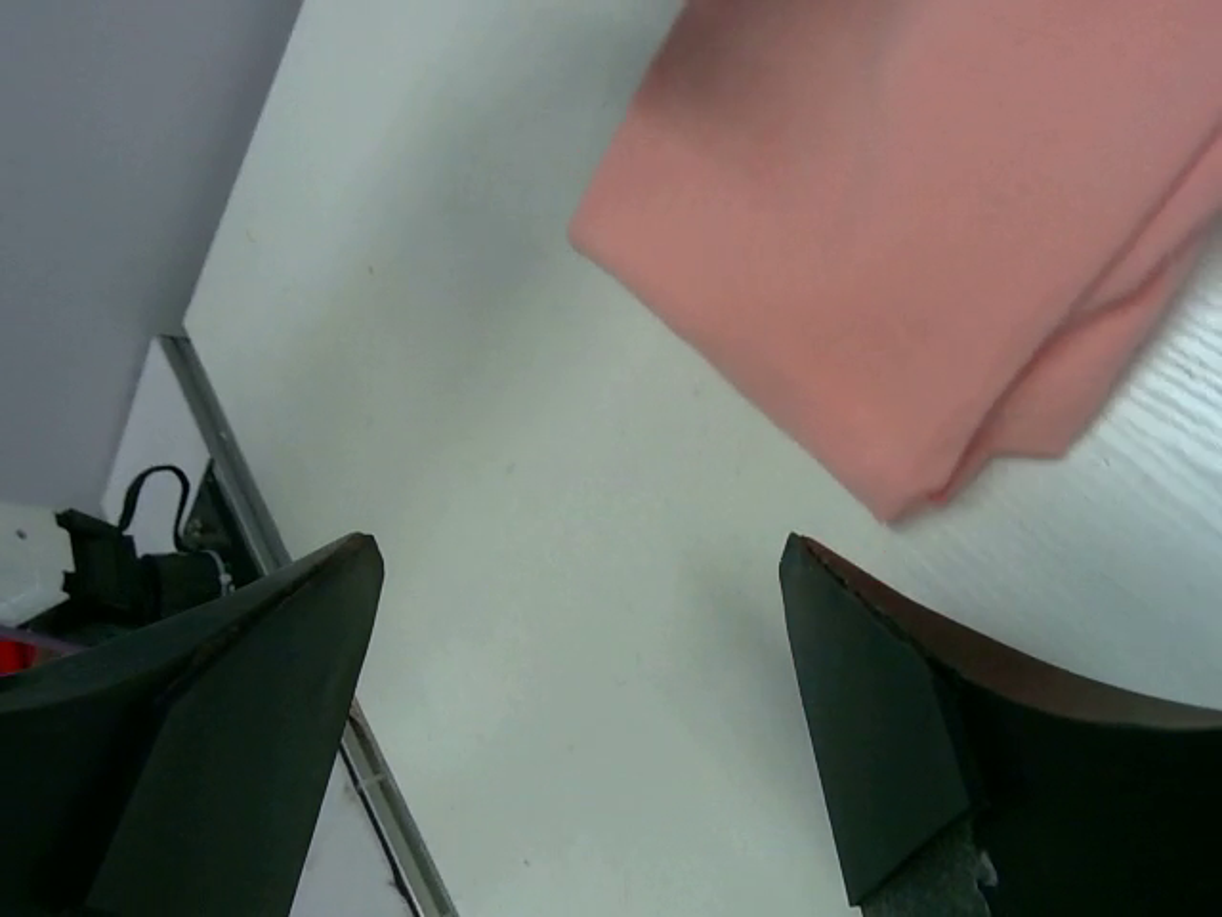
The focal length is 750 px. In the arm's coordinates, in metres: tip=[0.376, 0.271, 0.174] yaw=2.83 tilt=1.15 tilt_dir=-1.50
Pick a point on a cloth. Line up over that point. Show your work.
Cloth: pixel (919, 218)
Going straight down, the gripper lands at: (875, 558)
Offset right in the picture ≈ 0.030 m
Offset up in the picture ≈ 0.108 m
Picture right, in the arm's axes = (cos(yaw), sin(yaw)) = (cos(2.83), sin(2.83)) = (-0.952, 0.307)
Picture up, in the arm's axes = (-sin(yaw), cos(yaw)) = (-0.307, -0.952)
Move = offset right × picture right + offset up × picture up = 0.030 × (-0.952, 0.307) + 0.108 × (-0.307, -0.952) = (-0.062, -0.094) m
Goal = tip + move = (0.376, 0.271) + (-0.062, -0.094) = (0.314, 0.177) m
Length of the move = √((-0.062)² + (-0.094)²) = 0.113 m
Already lined up (within 0.02 m)? 0.113 ≥ 0.02, so no
